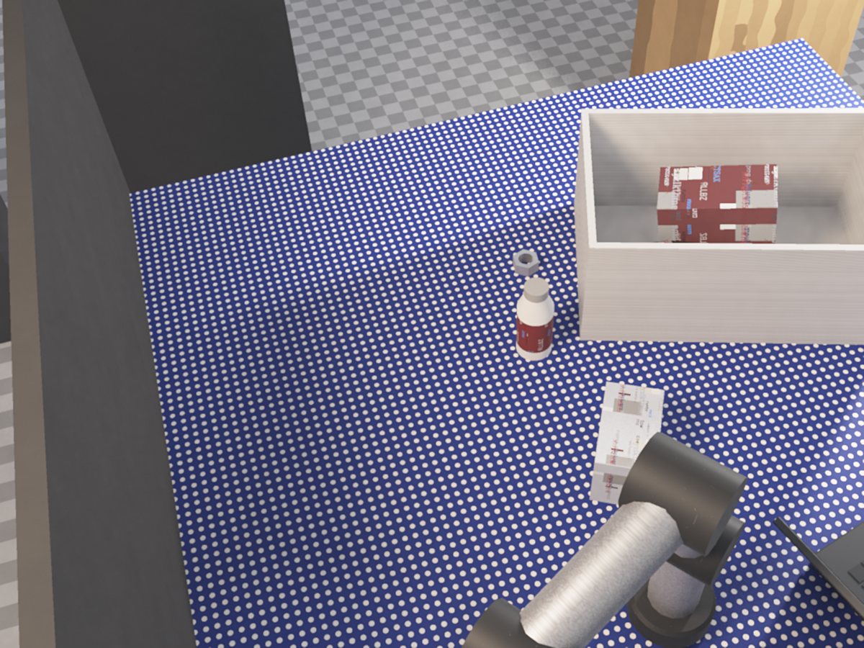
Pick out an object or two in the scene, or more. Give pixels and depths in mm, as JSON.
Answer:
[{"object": "nut", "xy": [525, 258], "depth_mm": 1375}]

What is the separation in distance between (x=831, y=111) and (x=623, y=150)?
0.888ft

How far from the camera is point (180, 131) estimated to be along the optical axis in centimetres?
223.0

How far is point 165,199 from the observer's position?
4.932 ft

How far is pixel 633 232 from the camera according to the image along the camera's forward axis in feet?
4.605

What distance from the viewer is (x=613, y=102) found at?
1.601 meters

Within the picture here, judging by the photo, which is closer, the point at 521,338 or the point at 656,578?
the point at 656,578

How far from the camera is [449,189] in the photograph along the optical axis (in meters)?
1.485

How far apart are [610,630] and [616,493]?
5.99 inches

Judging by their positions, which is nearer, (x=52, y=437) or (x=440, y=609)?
(x=52, y=437)

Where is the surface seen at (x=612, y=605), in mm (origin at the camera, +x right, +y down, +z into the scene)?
(132, 206, 724)

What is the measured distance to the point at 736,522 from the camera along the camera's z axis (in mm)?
895

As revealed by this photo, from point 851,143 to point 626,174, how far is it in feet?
0.979

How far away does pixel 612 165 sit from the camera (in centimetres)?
138.3

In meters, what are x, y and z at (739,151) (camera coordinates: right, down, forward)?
(0.419, -0.235, 1.350)

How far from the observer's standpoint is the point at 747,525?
1.102m

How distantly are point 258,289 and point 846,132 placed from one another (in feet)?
2.687

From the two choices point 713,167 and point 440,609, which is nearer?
point 440,609
